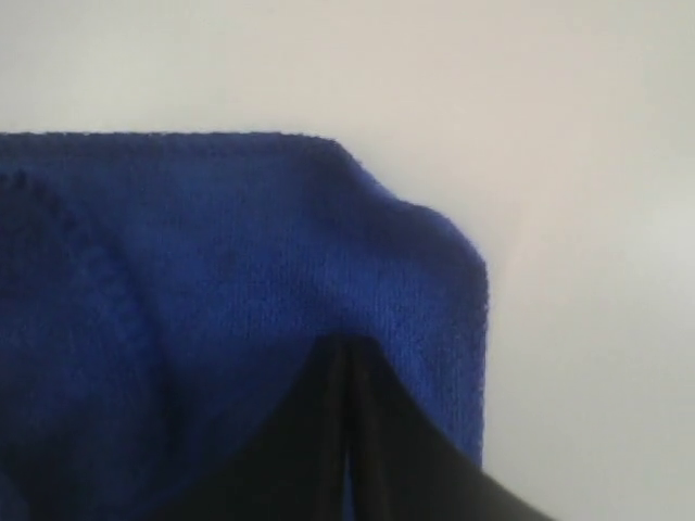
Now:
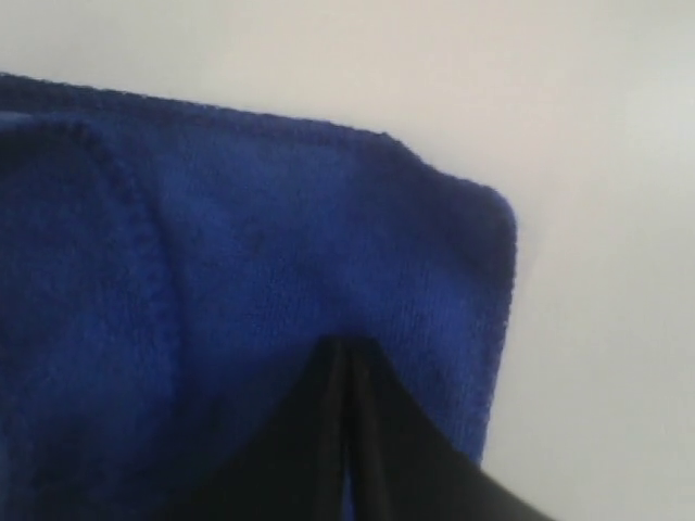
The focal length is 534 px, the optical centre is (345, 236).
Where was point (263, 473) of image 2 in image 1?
on the gripper
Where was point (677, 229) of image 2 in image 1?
out of view
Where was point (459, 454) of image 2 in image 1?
on the gripper
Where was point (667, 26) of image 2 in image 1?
out of view
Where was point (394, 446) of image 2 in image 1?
on the gripper
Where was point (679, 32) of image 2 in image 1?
out of view
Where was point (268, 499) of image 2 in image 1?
on the gripper
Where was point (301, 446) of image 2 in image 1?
on the gripper
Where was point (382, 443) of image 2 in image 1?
on the gripper
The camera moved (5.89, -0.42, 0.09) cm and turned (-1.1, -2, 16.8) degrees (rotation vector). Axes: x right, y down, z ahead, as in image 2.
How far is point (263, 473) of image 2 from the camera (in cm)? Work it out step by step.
In image 1: it moves with the camera, so can't triangulate
Depth by eye ≈ 6.8 cm
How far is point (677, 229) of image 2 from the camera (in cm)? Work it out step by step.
In image 1: out of view, so can't triangulate
Depth by eye ≈ 12.5 cm
